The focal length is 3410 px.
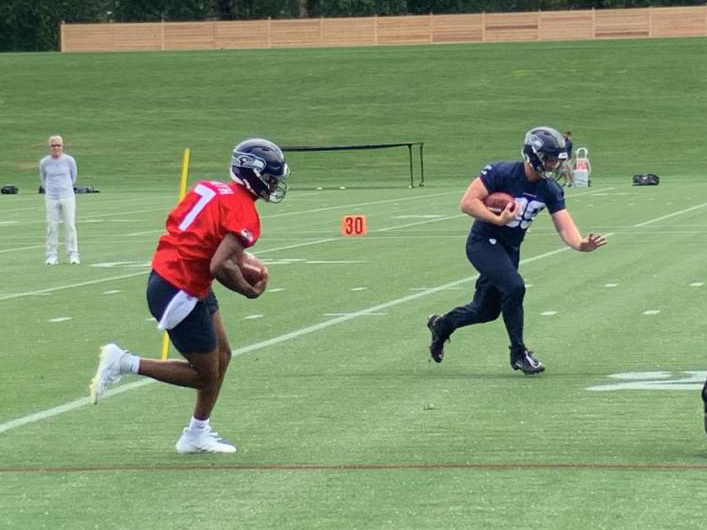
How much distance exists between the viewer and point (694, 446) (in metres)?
17.4

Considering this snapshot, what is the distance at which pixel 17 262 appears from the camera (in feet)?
150

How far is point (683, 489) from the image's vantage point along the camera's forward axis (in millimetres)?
15165

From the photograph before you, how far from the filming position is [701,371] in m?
23.1

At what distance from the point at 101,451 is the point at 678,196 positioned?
201ft

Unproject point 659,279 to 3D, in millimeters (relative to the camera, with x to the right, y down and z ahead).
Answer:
(3327, 158, 37120)

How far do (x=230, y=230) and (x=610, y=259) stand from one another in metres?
26.1

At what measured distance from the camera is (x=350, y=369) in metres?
23.9

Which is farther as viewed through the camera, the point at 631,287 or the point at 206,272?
the point at 631,287

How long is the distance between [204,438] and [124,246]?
3420cm

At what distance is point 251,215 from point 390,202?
203 feet

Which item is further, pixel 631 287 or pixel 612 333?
pixel 631 287

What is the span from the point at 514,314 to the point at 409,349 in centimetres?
269

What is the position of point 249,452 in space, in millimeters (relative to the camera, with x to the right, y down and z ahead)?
(-534, 964, 17519)

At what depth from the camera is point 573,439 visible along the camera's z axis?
58.6ft

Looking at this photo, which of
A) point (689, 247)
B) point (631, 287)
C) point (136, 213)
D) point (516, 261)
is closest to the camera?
point (516, 261)

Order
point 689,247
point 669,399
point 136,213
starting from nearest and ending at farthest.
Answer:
point 669,399 < point 689,247 < point 136,213

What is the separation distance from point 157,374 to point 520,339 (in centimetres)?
642

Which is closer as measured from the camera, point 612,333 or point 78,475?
point 78,475

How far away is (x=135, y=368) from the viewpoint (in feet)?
57.2

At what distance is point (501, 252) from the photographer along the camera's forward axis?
24394mm

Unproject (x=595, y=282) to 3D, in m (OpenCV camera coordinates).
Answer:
(2.59, 0.19, 36.55)

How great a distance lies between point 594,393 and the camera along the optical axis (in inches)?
837
